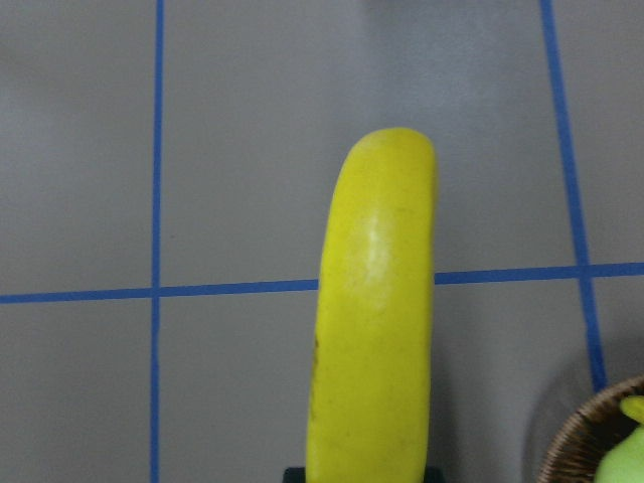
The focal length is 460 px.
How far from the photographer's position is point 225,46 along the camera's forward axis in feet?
1.642

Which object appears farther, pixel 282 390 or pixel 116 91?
pixel 116 91

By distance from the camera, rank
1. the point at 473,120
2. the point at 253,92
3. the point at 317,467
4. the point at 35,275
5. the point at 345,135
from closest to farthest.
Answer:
the point at 317,467, the point at 473,120, the point at 345,135, the point at 253,92, the point at 35,275

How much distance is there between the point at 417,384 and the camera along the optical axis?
145mm

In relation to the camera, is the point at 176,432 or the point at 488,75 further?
the point at 176,432

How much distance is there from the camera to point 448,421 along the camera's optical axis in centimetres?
39.0

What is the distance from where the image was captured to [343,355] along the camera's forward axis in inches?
5.78

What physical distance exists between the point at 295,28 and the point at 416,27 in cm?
12.4

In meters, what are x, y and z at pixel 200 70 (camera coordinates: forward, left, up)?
(0.506, 0.133, 0.184)

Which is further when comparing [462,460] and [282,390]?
[282,390]

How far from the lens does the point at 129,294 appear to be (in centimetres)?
49.6

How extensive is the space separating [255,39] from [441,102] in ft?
0.688

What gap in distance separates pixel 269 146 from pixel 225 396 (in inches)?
9.89

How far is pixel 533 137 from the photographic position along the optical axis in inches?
15.74

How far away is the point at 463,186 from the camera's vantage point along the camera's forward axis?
411 mm

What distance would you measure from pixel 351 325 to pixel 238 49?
42.9 cm

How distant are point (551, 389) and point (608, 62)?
277mm

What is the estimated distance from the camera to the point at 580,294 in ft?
1.229

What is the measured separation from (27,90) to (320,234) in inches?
16.89

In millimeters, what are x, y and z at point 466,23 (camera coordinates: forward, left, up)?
(429, -133, 200)

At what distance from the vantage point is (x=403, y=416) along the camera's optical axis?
5.64 inches

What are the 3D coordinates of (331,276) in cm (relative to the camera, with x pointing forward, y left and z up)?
(15.6, -0.3, -1.2)

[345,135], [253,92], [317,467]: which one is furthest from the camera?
[253,92]
